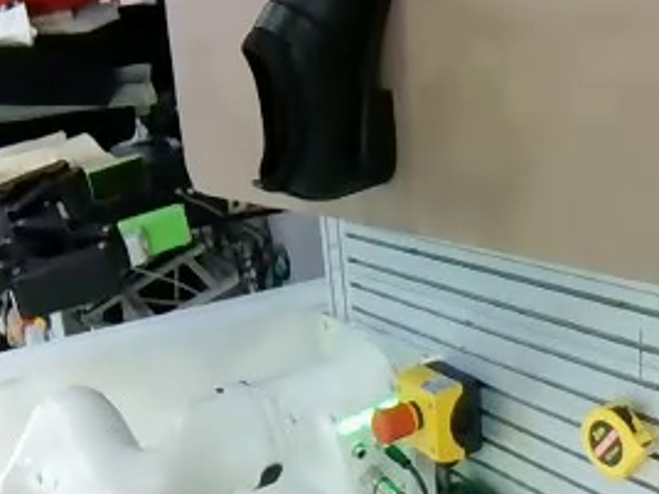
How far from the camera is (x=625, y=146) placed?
46.0cm

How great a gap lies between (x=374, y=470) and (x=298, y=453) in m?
0.09

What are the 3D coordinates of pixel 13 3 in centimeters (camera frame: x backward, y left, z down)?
(-169.0, 64.6, -48.8)

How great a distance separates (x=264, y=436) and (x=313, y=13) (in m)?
0.48

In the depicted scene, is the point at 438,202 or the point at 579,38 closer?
the point at 579,38

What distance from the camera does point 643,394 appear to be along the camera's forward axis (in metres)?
0.67

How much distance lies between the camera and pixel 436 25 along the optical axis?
58.9cm

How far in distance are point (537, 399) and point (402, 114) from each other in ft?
1.02

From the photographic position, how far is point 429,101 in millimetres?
615

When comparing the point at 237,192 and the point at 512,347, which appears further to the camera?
the point at 237,192

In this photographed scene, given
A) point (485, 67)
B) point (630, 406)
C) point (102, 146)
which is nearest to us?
point (485, 67)

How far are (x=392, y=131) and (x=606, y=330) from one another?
0.24m

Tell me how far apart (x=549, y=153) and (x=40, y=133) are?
5.039 ft

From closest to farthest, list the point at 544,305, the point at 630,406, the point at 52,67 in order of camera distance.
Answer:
the point at 630,406 < the point at 544,305 < the point at 52,67

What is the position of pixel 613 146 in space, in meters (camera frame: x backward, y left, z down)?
(-0.470, -0.154, -0.056)

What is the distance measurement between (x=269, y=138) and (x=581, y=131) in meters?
0.25

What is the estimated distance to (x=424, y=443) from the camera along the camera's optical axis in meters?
0.87

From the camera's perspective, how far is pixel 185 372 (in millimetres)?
2107

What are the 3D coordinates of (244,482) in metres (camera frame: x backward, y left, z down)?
(-0.918, 0.093, 0.246)

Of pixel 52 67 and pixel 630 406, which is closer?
pixel 630 406

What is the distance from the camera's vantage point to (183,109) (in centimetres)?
105.5

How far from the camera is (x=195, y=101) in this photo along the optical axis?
40.09 inches

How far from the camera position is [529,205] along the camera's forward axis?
54.1 cm
